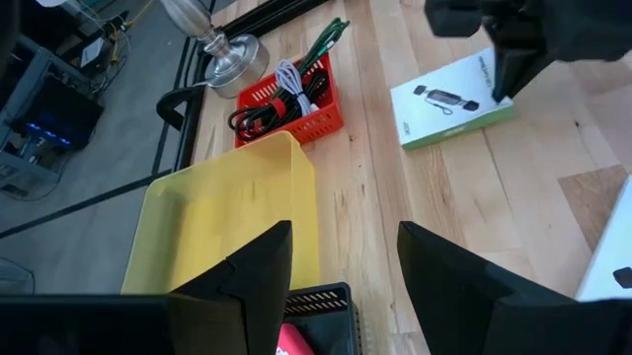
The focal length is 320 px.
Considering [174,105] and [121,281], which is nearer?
[174,105]

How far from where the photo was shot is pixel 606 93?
11.67 inches

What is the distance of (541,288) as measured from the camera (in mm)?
62

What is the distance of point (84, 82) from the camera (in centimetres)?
340.7

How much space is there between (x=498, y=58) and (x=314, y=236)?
0.26 metres

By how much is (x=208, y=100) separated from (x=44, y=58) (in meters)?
3.36

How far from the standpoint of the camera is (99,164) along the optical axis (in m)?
2.70

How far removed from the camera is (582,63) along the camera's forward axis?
0.32m

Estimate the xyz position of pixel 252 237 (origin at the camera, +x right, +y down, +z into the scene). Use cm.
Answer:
(-8.7, 7.5, 42.3)

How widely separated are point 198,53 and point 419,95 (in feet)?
1.69

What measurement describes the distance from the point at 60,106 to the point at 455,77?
3558mm

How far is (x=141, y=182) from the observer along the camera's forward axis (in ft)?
7.35

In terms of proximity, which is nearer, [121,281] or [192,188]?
[192,188]

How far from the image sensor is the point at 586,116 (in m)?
0.30

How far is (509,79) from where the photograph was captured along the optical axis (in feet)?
0.97

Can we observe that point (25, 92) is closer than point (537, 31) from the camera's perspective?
No

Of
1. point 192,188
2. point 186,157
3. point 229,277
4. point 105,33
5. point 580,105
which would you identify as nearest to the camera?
point 229,277

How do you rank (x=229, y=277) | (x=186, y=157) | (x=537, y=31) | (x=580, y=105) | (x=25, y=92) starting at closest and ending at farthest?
(x=229, y=277) < (x=537, y=31) < (x=580, y=105) < (x=186, y=157) < (x=25, y=92)

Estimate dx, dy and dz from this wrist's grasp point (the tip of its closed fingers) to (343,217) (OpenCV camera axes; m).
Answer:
(0.019, 0.024, 0.263)

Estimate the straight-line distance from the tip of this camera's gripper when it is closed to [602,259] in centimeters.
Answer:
23.9

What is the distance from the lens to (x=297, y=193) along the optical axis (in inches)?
13.99

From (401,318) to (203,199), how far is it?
0.33 meters

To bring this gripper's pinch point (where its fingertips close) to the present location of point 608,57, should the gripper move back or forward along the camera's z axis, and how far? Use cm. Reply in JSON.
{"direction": "forward", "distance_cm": 10.2}

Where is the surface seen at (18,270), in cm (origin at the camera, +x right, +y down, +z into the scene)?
(-235.1, 70.7, 248.2)

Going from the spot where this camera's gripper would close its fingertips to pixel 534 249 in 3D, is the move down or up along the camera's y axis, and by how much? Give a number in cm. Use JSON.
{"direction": "down", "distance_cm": 4.0}

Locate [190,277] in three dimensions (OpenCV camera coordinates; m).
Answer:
(-0.178, 0.135, 0.443)

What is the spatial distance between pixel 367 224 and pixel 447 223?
3.27 inches
